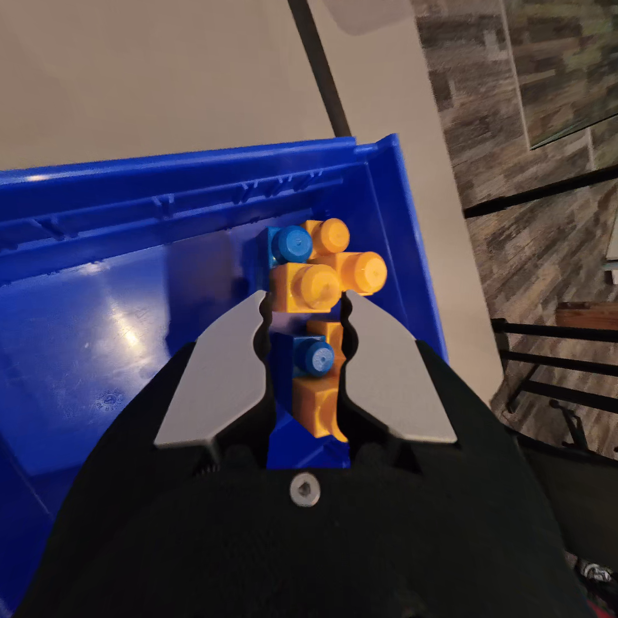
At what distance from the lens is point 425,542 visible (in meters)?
0.044

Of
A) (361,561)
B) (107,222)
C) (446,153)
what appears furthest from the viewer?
(446,153)

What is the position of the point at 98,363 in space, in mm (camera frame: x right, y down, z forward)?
(-144, 37, 177)

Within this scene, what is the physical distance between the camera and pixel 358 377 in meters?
0.080

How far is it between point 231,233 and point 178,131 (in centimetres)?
8.2

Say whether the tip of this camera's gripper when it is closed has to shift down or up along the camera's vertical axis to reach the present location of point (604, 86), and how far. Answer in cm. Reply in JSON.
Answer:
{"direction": "up", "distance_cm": 230.9}

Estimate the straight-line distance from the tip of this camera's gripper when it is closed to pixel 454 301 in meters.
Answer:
0.308

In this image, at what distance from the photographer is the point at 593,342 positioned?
270.8 cm

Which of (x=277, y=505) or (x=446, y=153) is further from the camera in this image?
(x=446, y=153)

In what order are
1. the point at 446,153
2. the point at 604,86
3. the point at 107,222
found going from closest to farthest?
the point at 107,222 → the point at 446,153 → the point at 604,86

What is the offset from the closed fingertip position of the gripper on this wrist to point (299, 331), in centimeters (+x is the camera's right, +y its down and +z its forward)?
(-0.8, 2.8, 10.1)

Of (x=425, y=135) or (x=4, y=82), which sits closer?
(x=4, y=82)

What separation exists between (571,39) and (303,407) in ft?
13.012

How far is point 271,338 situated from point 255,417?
6.64 inches

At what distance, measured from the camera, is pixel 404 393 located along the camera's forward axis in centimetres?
7.5

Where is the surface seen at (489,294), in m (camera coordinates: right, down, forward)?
(1.199, -0.095, 1.719)

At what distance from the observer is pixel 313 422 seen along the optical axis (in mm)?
175

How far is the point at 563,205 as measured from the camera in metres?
2.263

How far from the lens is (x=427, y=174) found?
332mm

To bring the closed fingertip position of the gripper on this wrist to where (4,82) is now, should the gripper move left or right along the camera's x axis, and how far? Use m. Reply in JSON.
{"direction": "left", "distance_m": 0.179}

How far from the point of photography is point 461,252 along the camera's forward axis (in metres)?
0.372

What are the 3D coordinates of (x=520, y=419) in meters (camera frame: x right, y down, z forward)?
(1.609, 0.837, 1.968)

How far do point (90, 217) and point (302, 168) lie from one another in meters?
0.112

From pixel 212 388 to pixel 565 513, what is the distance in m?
1.201

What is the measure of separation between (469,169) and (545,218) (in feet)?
3.540

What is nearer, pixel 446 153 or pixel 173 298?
pixel 173 298

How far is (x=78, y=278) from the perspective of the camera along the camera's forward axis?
6.71 inches
